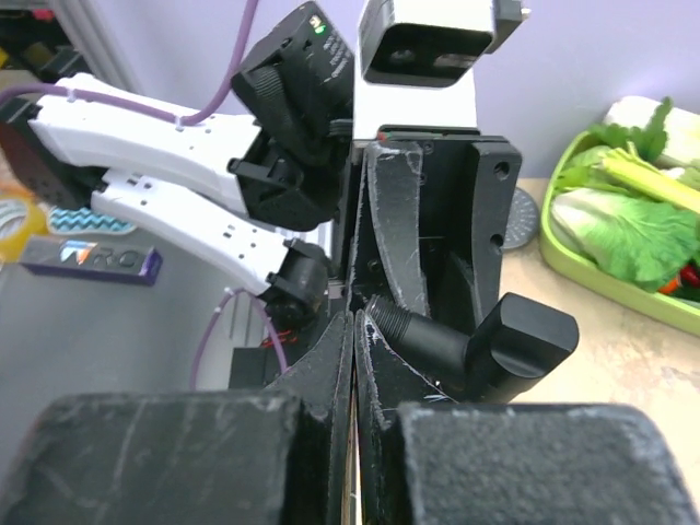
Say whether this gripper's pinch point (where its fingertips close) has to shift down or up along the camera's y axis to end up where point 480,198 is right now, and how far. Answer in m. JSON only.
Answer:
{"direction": "up", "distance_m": 0.049}

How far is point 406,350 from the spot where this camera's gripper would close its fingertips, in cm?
2.5

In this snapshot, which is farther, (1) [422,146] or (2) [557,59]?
(2) [557,59]

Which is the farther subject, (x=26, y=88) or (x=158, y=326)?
(x=158, y=326)

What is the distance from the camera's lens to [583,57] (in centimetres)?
58.6

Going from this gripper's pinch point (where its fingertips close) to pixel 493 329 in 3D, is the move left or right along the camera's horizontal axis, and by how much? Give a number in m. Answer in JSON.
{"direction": "right", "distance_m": 0.042}

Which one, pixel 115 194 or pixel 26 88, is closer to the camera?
pixel 26 88

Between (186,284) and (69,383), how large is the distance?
0.195 metres

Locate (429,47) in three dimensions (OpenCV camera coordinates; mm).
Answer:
(26, -82, 157)

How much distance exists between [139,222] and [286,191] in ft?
0.742

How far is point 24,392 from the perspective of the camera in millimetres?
560

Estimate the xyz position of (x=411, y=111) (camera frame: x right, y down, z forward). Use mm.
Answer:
(24, -71, 192)

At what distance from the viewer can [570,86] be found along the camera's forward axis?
62.5 cm

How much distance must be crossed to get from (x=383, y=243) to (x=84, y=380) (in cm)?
56.1

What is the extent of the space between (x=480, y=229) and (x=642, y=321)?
21.86 inches

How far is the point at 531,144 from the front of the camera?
0.722 m

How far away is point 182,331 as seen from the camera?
60.0 centimetres

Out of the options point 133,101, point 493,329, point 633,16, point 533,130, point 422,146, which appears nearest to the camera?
point 493,329

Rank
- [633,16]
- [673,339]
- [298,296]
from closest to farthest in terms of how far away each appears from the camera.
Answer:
[298,296]
[633,16]
[673,339]

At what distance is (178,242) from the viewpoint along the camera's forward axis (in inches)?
18.11

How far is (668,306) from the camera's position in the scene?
54.9 centimetres

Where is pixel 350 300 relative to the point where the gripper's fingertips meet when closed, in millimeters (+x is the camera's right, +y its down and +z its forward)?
(-3, -2, 73)

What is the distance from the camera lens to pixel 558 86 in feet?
2.058

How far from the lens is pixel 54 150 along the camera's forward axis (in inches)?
13.97

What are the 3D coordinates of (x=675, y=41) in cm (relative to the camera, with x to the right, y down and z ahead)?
(42.1, -30.3, 56.6)

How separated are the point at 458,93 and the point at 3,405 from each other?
67.0cm

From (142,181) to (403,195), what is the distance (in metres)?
0.340
